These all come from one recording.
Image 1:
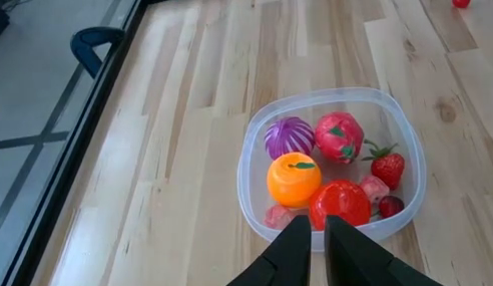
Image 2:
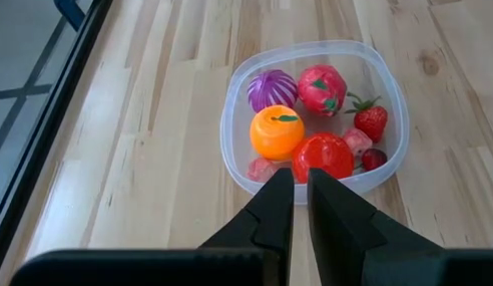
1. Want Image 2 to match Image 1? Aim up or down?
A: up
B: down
A
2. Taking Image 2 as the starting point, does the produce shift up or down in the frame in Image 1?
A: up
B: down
B
